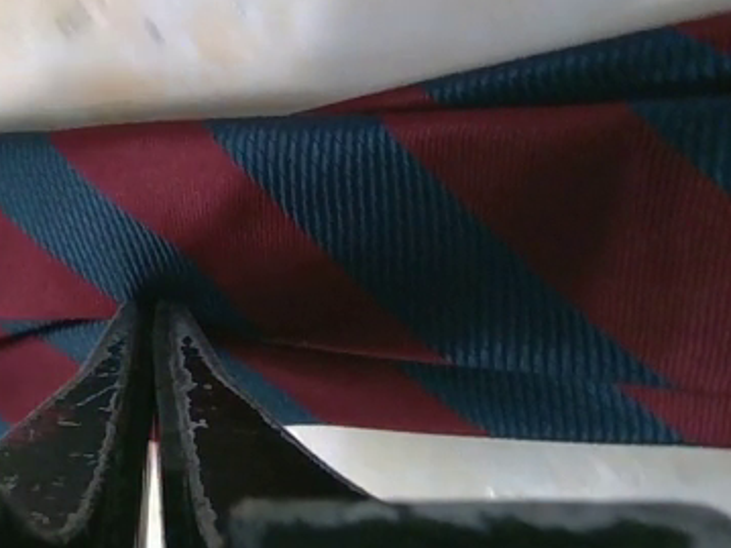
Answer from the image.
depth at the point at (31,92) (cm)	13.1
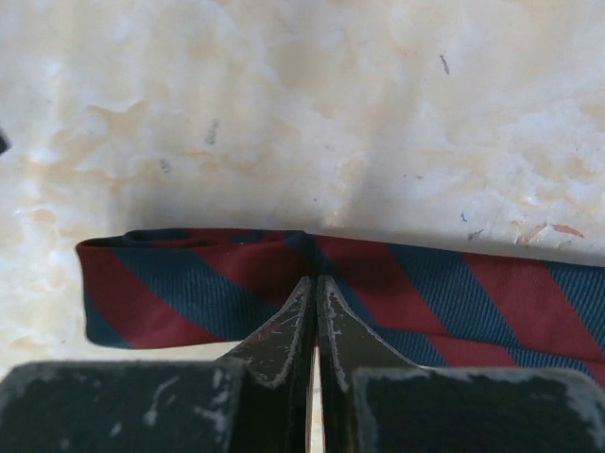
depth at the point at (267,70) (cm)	15.5
